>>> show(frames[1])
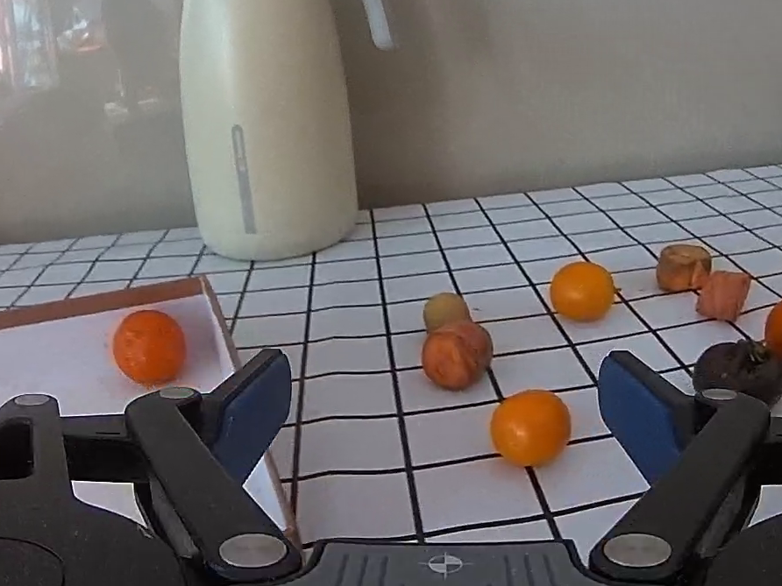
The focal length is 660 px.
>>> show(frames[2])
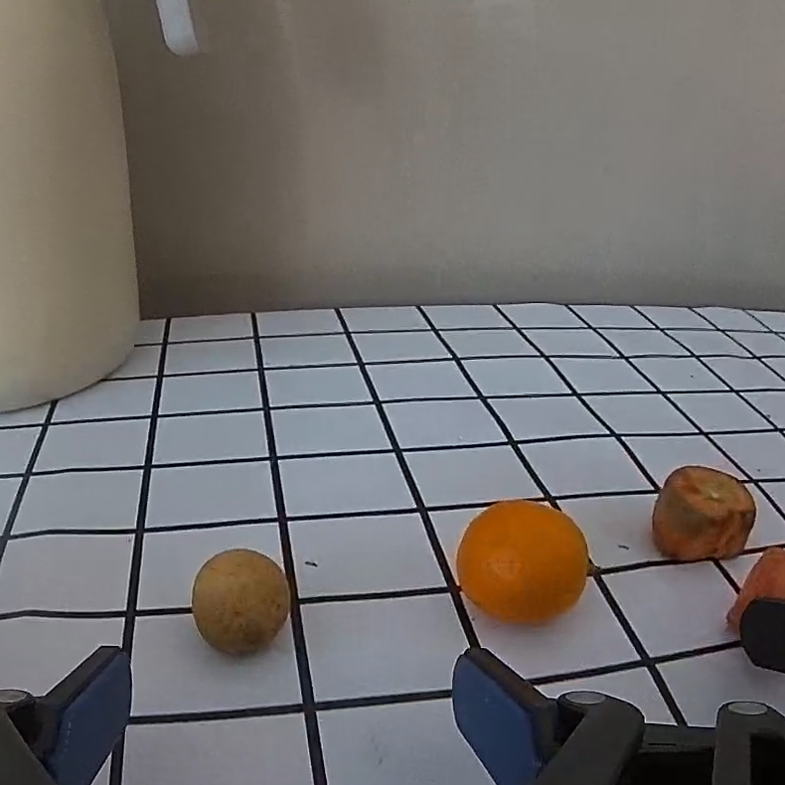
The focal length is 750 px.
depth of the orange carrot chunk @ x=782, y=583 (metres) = 0.175
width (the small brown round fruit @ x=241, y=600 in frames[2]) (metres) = 0.025
